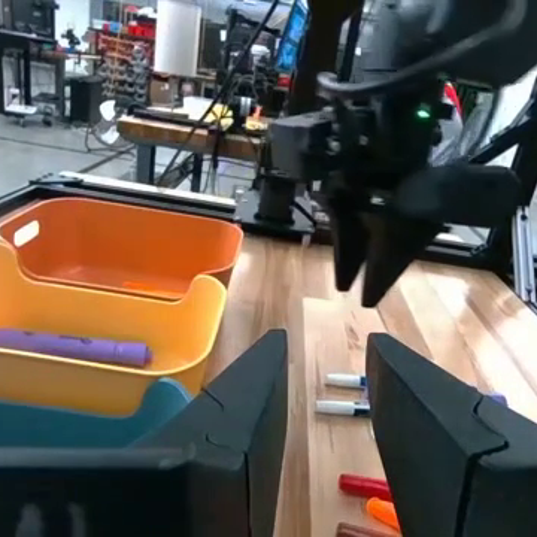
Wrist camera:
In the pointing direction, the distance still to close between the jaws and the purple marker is 22.4 cm.
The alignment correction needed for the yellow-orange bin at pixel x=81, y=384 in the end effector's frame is 12.8 cm to the left and 9.4 cm down.
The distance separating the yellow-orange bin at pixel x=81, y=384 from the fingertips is 20.7 cm.
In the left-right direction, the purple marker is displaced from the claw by 18.0 cm to the left.
